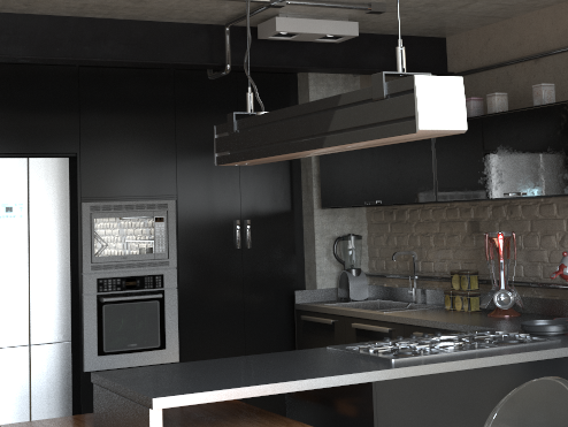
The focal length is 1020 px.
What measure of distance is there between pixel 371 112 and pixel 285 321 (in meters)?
4.54

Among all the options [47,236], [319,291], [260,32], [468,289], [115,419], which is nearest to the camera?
[115,419]

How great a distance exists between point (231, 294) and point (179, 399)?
10.6 ft

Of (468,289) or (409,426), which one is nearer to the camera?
(409,426)

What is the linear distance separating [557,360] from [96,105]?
130 inches

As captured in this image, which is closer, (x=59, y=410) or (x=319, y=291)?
(x=59, y=410)

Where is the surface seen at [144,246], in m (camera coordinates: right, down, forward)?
(-0.84, 0.20, 6.24)

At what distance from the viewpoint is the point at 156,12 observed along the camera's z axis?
487 centimetres

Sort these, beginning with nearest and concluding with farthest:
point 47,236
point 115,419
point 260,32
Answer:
point 115,419
point 260,32
point 47,236

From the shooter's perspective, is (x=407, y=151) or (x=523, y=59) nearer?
(x=523, y=59)

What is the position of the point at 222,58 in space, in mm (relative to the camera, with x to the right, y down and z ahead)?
(-320, -805, 5241)

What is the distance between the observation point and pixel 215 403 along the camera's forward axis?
4205mm

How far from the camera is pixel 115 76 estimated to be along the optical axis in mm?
6184

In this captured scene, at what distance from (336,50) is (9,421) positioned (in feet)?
9.05

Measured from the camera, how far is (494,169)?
492 centimetres

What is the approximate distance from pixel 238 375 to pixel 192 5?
192cm

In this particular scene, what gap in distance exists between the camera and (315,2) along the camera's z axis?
467 cm

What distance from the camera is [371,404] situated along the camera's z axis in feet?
11.8

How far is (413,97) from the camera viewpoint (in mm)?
2062

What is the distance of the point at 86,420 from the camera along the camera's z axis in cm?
396

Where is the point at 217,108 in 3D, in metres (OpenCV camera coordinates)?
(-0.42, -0.67, 6.47)

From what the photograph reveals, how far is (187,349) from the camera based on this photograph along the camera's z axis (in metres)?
6.36

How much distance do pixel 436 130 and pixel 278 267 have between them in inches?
182
